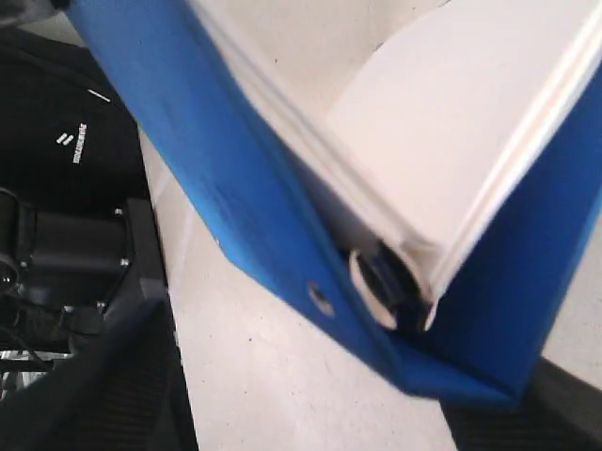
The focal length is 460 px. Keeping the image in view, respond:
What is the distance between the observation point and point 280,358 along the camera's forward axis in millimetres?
296

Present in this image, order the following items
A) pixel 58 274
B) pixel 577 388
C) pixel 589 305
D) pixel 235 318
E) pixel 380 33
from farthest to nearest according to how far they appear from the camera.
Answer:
pixel 58 274 > pixel 235 318 > pixel 380 33 > pixel 589 305 > pixel 577 388

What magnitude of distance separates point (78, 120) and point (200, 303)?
312 millimetres

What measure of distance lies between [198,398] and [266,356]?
0.098 metres

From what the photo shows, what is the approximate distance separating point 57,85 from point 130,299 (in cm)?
28.7

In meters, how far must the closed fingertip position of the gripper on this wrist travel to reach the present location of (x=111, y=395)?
0.048

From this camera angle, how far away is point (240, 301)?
0.346 metres

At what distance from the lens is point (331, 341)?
10.43 inches

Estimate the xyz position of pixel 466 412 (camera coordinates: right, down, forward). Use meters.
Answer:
(0.036, 0.044, 0.100)

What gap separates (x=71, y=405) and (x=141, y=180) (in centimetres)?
53.0

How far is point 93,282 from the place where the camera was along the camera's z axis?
1.657ft

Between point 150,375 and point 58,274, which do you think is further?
point 58,274

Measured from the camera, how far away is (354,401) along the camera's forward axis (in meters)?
0.243

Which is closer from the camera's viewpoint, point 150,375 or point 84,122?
point 150,375

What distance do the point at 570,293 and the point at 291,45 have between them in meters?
0.262

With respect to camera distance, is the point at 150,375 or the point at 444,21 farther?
the point at 444,21

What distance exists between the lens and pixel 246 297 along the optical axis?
13.38 inches

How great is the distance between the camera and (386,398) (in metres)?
0.228

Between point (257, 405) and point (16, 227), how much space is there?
1.082ft

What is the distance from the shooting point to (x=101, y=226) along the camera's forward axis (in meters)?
0.503

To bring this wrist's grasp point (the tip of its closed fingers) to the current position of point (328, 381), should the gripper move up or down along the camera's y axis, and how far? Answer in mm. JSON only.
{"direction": "down", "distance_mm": 65}

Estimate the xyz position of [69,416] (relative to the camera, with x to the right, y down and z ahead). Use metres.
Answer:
(-0.035, 0.032, 0.070)

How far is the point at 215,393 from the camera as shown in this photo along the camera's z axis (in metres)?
0.348

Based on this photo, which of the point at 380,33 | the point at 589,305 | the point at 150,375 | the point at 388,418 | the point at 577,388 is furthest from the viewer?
the point at 380,33

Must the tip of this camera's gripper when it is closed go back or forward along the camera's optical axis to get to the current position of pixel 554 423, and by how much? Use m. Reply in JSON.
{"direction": "back", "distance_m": 0.052}

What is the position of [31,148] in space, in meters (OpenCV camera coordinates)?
(-0.299, -0.064, 0.523)

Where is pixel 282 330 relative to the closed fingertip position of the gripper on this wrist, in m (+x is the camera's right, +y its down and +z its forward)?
(-0.010, 0.048, 0.179)
